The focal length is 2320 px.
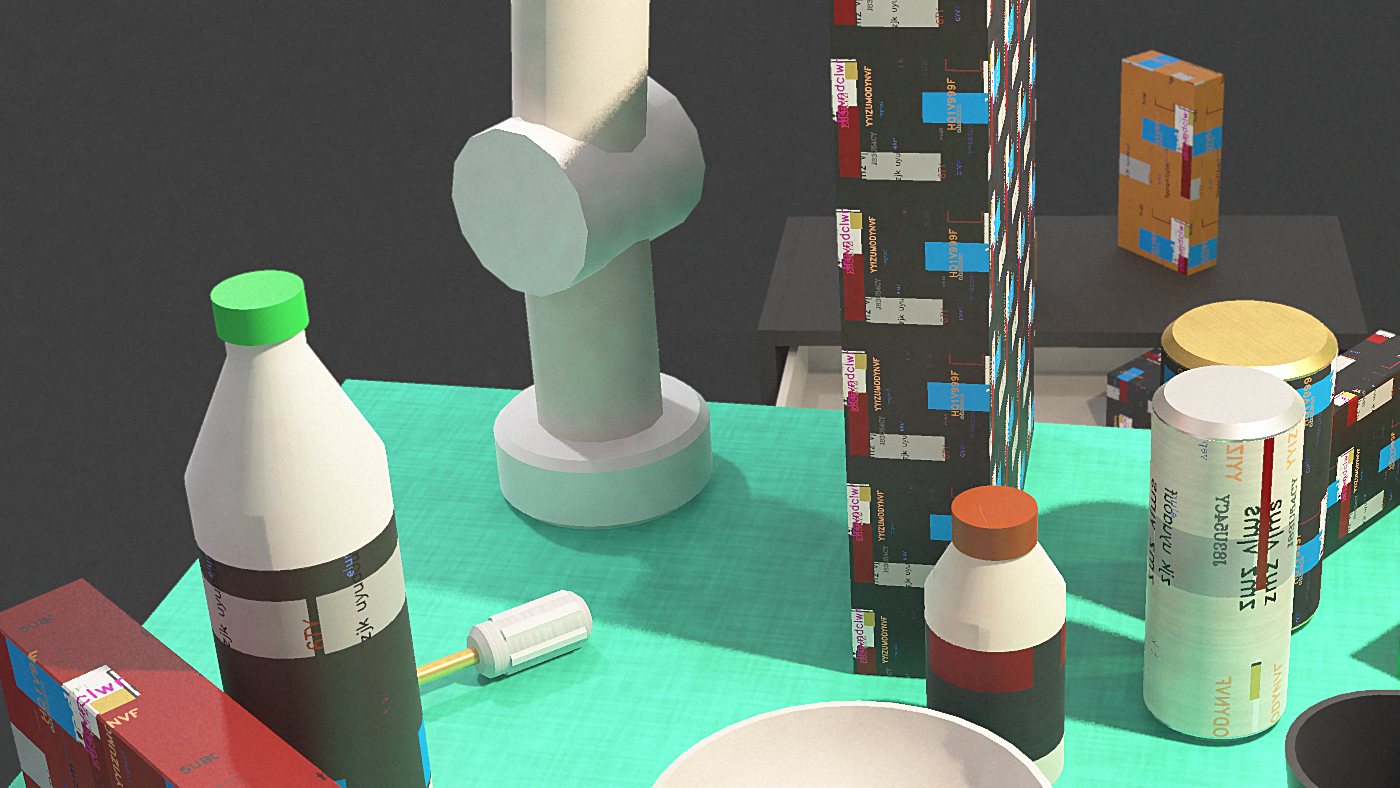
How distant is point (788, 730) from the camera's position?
82.3 centimetres

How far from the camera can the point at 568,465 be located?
3.329ft

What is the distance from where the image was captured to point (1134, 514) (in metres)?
1.013

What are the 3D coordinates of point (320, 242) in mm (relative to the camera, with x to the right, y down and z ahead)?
(-598, -239, 3660)

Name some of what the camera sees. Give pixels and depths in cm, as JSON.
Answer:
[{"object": "bottle", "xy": [999, 626], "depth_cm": 80.6}, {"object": "screwdriver", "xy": [519, 638], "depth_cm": 92.2}]

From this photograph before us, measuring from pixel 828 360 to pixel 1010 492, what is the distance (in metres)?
1.455

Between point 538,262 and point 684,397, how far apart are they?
0.118m

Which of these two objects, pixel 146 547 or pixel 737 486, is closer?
pixel 737 486

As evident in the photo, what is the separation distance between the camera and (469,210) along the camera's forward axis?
0.991 m

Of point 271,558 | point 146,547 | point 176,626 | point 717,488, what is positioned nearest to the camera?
point 271,558

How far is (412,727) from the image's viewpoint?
0.823 meters

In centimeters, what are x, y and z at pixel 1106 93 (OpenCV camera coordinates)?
(70.6, -52.2, 403.6)

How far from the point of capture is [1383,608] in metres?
0.936

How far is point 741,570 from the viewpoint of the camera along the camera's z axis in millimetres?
992

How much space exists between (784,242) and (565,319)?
4.393ft

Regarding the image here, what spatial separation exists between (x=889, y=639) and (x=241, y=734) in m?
0.270

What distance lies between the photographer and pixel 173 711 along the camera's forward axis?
2.515 feet

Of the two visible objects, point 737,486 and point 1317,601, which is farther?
point 737,486
